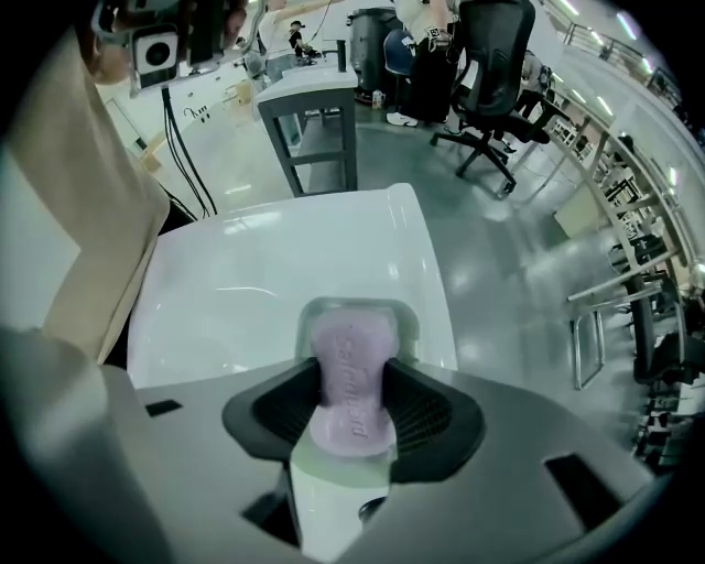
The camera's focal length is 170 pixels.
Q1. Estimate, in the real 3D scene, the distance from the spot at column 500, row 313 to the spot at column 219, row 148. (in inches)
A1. 141.7 in or so.

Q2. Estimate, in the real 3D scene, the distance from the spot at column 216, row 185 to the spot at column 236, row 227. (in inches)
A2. 80.8 in or so.

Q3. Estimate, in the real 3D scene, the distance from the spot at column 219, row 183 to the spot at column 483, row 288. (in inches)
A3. 95.4 in or so.

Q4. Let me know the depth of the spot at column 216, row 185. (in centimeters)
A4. The spot at column 216, row 185 sits about 136.8 cm away.

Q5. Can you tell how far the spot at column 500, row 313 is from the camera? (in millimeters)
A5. It's 597 mm away.

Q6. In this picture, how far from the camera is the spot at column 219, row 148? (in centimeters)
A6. 170.7 cm, roughly.

